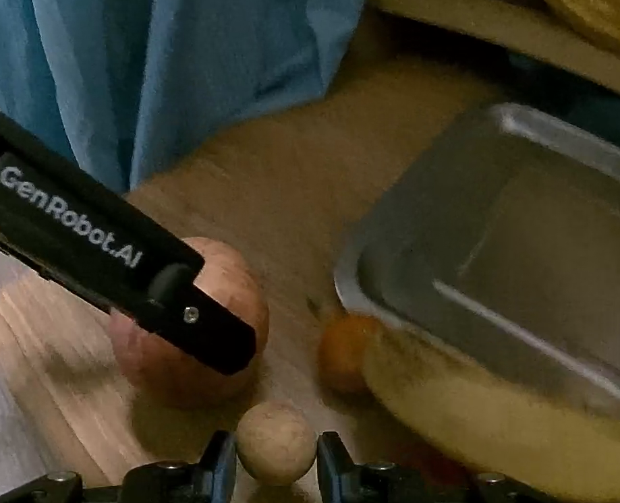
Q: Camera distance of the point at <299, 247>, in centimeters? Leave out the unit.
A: 27.5
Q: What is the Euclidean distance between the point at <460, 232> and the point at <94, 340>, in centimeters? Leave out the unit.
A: 20.4
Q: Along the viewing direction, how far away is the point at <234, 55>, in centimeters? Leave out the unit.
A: 34.1
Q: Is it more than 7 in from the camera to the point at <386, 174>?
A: yes
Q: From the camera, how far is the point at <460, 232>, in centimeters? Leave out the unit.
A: 26.8
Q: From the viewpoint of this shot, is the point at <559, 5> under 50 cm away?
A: yes
